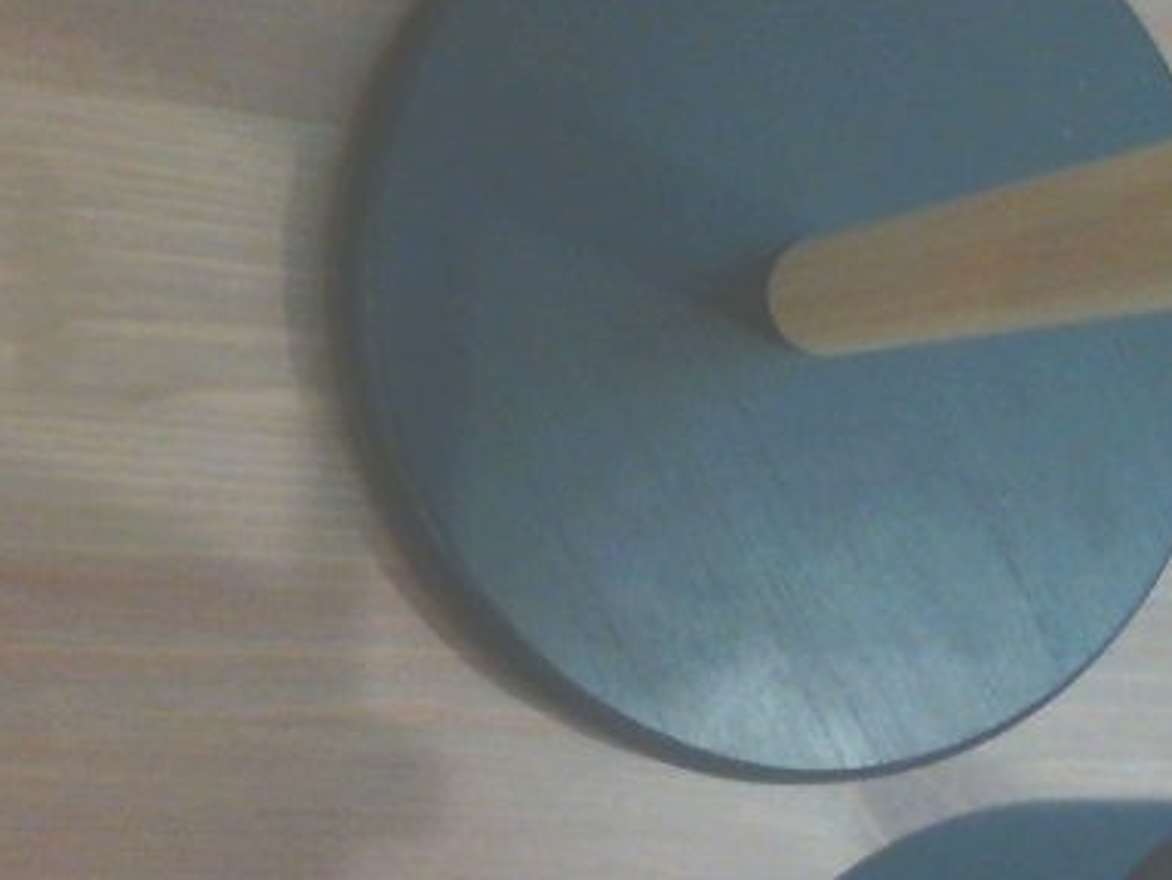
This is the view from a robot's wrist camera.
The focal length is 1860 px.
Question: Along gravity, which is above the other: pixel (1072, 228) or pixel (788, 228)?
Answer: Pixel (1072, 228)

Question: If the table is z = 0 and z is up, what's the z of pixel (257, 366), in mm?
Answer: Around 0 mm

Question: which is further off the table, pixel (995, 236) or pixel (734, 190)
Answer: Pixel (995, 236)

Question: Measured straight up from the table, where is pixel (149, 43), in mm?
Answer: Around 0 mm

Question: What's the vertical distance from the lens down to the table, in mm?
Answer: Around 283 mm

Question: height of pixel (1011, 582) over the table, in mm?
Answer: Around 15 mm

